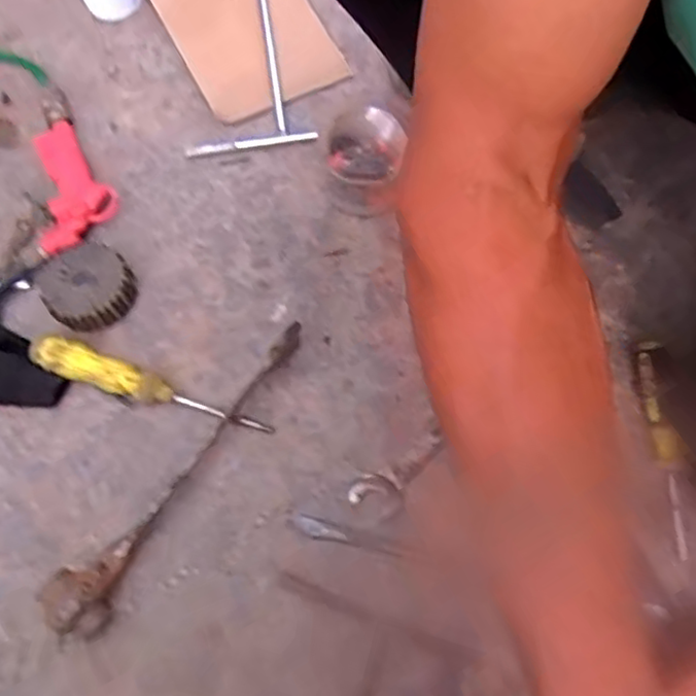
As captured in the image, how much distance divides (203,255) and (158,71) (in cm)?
20.9

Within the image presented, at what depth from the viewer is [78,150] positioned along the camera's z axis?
2.065 feet

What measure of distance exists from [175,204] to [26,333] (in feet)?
0.555

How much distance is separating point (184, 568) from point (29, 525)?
130 mm

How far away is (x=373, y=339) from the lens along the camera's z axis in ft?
1.943

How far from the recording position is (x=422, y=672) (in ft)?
1.721

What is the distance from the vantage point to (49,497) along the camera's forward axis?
560 mm

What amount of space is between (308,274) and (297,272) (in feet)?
0.034

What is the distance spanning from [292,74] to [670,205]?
38.0 cm

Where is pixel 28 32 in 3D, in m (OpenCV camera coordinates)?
(-0.324, -0.320, 0.688)

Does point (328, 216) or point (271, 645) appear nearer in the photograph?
point (271, 645)

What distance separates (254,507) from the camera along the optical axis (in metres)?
0.551

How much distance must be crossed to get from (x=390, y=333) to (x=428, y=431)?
0.300 feet

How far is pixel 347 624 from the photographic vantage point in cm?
52.7

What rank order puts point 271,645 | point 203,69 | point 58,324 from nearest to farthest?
point 271,645 < point 58,324 < point 203,69

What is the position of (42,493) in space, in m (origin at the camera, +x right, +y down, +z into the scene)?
(-0.243, 0.115, 0.560)

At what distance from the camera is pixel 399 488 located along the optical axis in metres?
0.548

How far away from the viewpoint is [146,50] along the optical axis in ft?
2.239

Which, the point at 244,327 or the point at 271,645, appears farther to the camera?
the point at 244,327

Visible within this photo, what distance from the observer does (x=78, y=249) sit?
592mm

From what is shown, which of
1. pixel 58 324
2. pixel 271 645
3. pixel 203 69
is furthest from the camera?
pixel 203 69

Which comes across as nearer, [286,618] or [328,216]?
[286,618]

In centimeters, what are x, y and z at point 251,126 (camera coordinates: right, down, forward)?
(-9.1, -21.1, 64.5)
